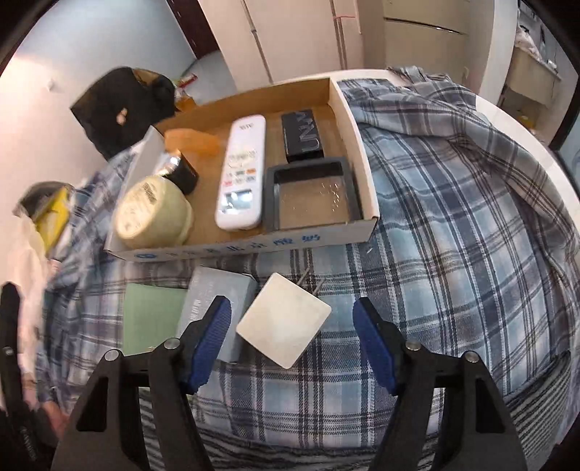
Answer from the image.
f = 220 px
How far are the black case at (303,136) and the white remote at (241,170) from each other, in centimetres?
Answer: Around 6.6 cm, point to point.
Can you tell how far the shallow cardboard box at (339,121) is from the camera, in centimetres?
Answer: Estimated at 19.8 cm.
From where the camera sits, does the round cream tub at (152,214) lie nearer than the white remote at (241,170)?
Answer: Yes
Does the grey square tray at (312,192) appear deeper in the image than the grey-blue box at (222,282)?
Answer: Yes
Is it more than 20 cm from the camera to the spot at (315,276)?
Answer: No
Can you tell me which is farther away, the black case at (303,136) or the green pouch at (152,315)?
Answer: The black case is more distant.
